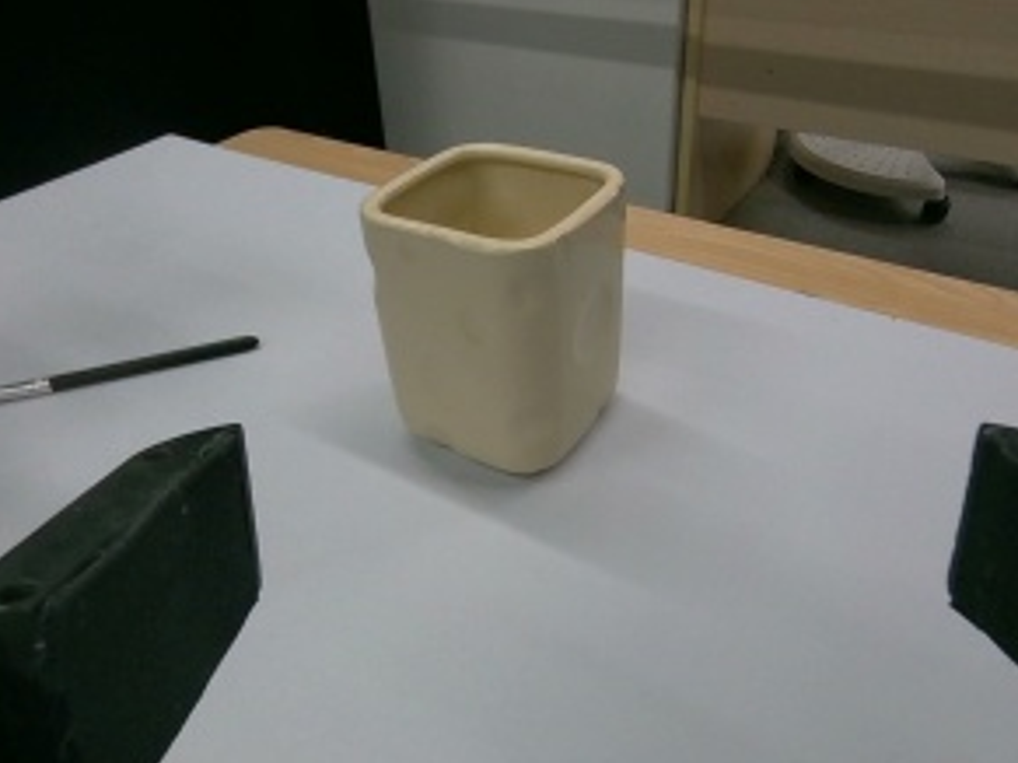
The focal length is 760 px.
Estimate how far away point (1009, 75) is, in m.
1.175
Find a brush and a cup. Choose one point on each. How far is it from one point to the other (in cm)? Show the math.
Brush: pixel (99, 372), depth: about 37.9 cm
Cup: pixel (505, 299), depth: about 25.2 cm
Gap in the image plane: about 20.9 cm
Depth gap = 37.9 - 25.2 = 12.7 cm
Total distance = sqrt(gap in the image plane^2 + depth gap^2) = sqrt(20.9^2 + 12.7^2) = 24.5 cm
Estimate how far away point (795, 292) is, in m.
0.450
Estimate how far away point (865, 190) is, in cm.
173.5
